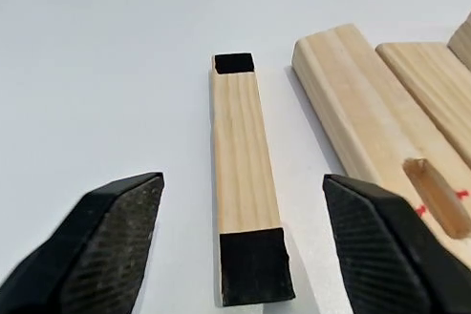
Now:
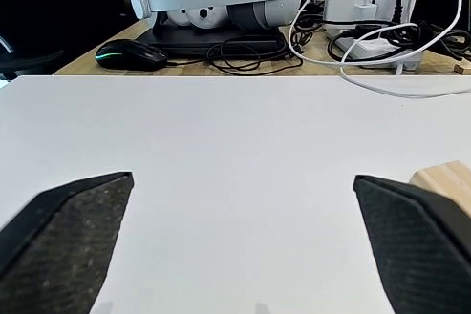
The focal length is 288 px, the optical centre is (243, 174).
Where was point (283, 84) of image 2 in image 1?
out of view
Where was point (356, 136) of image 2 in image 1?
[265, 3]
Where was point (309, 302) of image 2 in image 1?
hidden
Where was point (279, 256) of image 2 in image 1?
[132, 149]
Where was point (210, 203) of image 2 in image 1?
[68, 96]
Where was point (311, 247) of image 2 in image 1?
[171, 137]
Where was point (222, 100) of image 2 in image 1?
out of view
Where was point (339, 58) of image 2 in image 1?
out of view
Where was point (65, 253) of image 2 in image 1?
on the gripper
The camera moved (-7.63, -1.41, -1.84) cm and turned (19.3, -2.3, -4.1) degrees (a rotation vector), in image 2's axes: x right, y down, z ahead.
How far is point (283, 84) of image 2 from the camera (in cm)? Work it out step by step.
In image 1: out of view, so can't triangulate
Depth ≈ 39.8 cm
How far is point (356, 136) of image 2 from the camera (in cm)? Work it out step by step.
In image 1: (265, 3)
Lens distortion: small
Corrected for the turn = (265, 3) rotated by (-19.3, 2.3, 4.1) degrees = (281, 118)
Parallax in x = 281 − 356 = -75 px
Pixels from centre = 281 − 243 = 38 px
Depth = (focal length × move right − pixels from centre × move ahead) ÷ parallax = (288 × (-7.63) − 38 × (-1.84)) ÷ (-75) = (-2197.44 − (-69.92)) ÷ (-75) = -2127.52 ÷ (-75) = 28.4 cm
